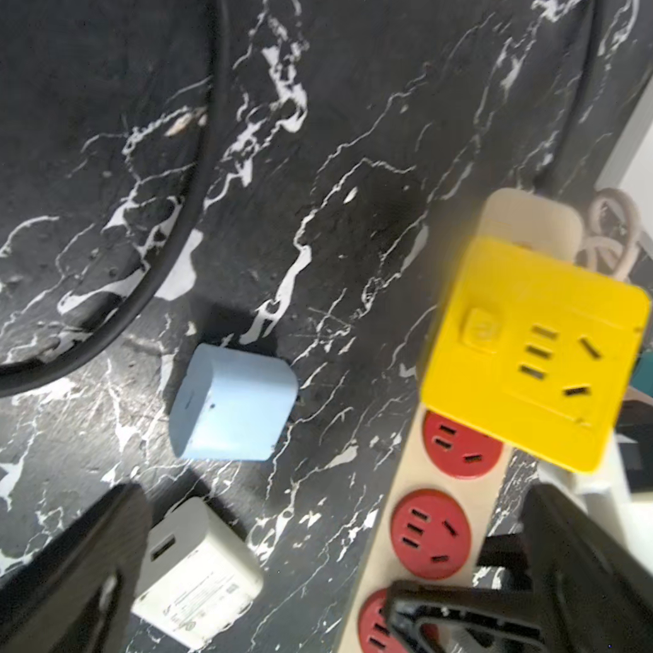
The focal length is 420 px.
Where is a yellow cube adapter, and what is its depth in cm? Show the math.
Location: (541, 329)
Edges: (442, 320), (625, 386)
Apparent size = √((625 - 442)² + (386 - 320)²) = 195 px
Physical size ≈ 5.8 cm
Distance = focal length · physical size / apparent size = 420 · 5.8 / 195 = 12.5 cm
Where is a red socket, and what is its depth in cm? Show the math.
Location: (432, 532)
Edges: (410, 493), (451, 575)
Apparent size = √((451 - 410)² + (575 - 493)²) = 92 px
Physical size ≈ 3.9 cm
Distance = focal length · physical size / apparent size = 420 · 3.9 / 92 = 17.8 cm
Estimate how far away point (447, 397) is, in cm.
14.0
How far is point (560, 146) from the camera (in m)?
0.267
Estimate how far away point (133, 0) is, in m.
0.138
